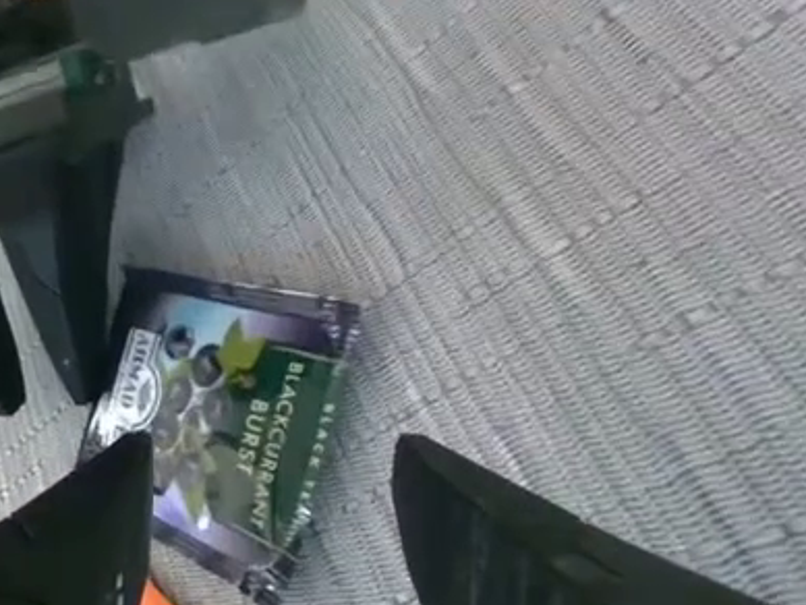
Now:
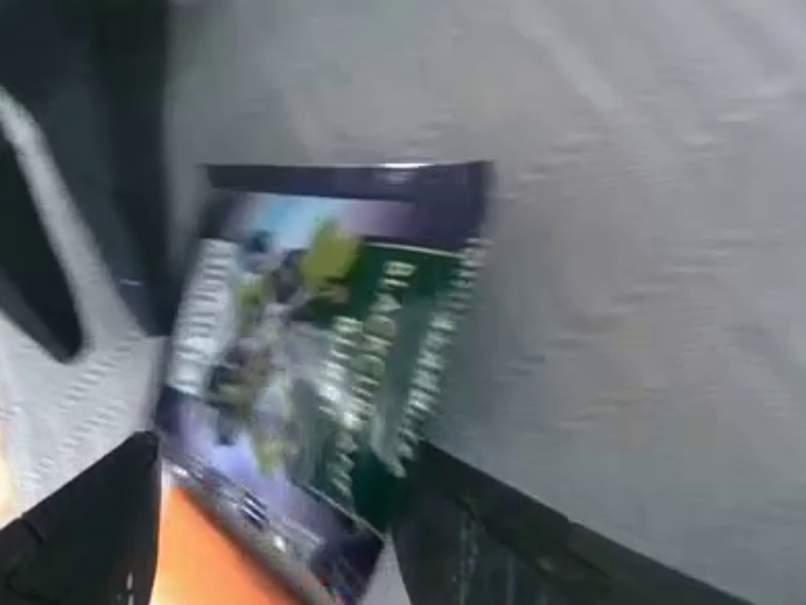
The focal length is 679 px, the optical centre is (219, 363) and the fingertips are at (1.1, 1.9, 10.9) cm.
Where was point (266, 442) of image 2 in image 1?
[193, 490]
